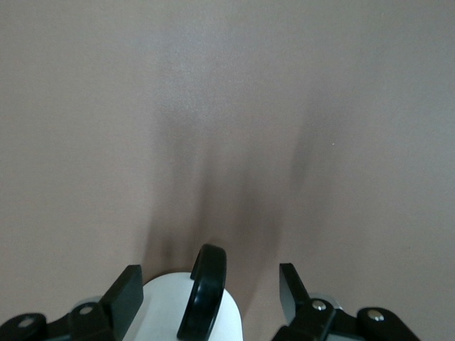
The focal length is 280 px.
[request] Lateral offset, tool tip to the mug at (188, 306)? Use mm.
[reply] 10 millimeters left
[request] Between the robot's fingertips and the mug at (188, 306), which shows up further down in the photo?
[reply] the mug at (188, 306)
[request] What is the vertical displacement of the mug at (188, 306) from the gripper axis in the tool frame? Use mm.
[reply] 7 millimeters down
